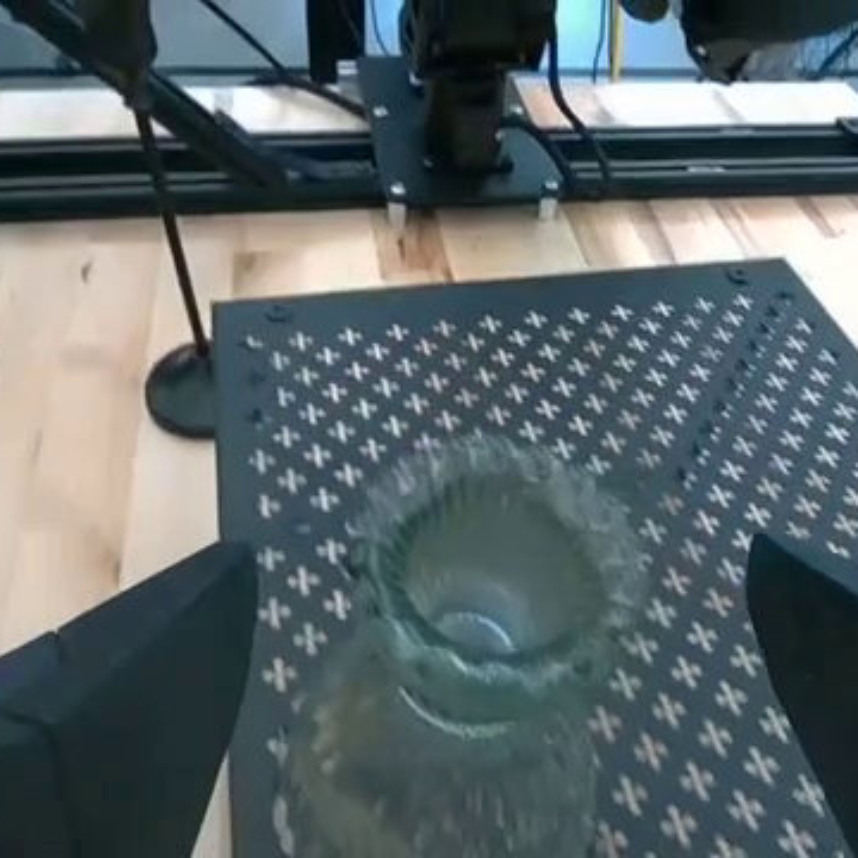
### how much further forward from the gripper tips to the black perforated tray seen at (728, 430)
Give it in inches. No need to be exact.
The approach depth from the fingertips to the black perforated tray seen at (728, 430) is about 5 inches.

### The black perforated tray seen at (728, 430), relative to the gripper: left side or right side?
In this image, the black perforated tray seen at (728, 430) sits on the gripper's right.

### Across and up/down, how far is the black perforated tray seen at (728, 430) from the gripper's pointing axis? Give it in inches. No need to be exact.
In the end effector's frame, pointing the fingers straight at the black perforated tray seen at (728, 430) calls for a shift of 3 inches to the right and 1 inch down.

